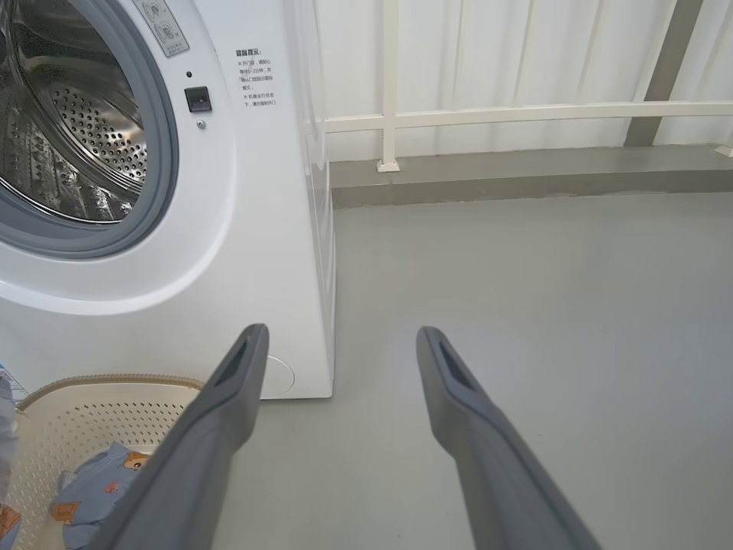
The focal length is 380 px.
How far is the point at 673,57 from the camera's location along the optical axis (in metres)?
1.011

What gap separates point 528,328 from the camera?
2.372 ft

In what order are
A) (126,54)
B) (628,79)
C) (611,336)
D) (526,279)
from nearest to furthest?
(126,54)
(611,336)
(526,279)
(628,79)

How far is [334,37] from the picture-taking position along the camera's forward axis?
981mm

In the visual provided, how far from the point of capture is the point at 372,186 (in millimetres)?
1092

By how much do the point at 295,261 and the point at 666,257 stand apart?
89.0cm

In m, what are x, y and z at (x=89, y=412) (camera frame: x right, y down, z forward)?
(-0.392, 0.196, 0.490)

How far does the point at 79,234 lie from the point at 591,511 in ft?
2.301

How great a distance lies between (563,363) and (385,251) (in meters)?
0.452

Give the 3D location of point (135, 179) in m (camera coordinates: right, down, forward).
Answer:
(-0.423, -0.175, 0.643)

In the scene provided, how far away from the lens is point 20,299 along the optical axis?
43.3cm

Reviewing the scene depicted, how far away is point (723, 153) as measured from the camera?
3.830 ft

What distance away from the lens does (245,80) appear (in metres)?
0.305

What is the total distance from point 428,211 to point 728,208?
790mm

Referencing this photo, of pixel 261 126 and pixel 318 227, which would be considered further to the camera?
pixel 318 227

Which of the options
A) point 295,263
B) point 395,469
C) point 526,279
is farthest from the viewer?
point 526,279

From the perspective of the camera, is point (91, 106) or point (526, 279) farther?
point (526, 279)

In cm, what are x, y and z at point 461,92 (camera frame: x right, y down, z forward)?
(26.7, -52.1, 108.8)

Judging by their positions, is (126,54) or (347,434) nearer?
(126,54)

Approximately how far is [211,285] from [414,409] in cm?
35.4

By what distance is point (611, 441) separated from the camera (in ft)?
1.773

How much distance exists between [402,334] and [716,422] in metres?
0.466

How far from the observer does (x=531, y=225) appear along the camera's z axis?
1.037m
